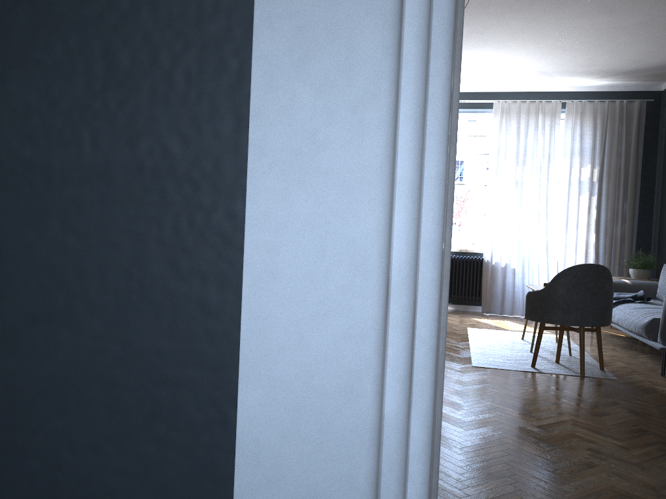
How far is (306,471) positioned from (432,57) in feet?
0.77

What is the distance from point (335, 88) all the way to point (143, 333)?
19cm

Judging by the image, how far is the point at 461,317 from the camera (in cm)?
711

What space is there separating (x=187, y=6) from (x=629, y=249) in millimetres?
7788

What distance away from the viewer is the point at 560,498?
2.09 m

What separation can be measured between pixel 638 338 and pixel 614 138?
3452mm

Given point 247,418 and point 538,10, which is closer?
point 247,418

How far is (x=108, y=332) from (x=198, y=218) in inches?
3.7

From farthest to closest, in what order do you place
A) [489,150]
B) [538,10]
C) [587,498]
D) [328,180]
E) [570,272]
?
[489,150] > [538,10] > [570,272] > [587,498] > [328,180]

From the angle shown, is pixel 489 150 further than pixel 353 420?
Yes

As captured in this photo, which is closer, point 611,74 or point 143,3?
point 143,3

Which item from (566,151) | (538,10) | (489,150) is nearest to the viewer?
(538,10)

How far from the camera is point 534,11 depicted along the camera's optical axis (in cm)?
512

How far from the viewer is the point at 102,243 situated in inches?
14.3

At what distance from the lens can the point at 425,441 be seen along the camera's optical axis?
0.32 meters

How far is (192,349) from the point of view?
35cm

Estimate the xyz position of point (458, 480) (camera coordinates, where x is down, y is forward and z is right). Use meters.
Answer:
(0.85, 2.20, 0.48)

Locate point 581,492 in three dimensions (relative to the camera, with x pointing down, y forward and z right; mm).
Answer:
(872, 2146, 926)

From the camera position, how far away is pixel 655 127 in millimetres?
7264

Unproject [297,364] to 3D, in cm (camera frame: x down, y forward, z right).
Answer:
(6, 31, -2)

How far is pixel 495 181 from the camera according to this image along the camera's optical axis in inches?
294

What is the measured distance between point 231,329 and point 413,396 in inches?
4.5

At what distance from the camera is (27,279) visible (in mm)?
376
